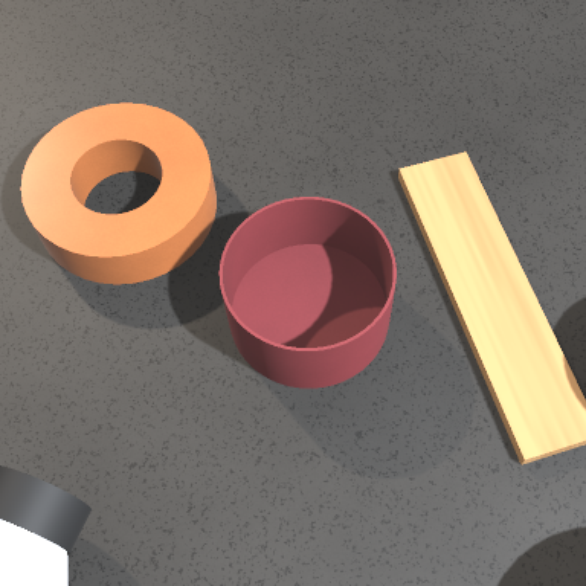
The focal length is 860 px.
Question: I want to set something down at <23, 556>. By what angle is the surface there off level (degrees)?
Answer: 44 degrees

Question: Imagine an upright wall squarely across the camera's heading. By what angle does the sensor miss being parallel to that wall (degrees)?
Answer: 62 degrees

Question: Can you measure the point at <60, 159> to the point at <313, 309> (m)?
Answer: 0.105 m

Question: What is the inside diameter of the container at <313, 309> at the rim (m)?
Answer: 0.054 m

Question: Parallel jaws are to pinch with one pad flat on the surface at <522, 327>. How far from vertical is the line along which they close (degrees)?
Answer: 0 degrees

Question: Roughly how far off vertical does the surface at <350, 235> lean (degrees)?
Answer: 0 degrees

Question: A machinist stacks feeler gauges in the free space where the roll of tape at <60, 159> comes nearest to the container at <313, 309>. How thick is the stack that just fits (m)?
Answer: 0.020 m

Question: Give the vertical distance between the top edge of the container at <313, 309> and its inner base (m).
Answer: 0.028 m

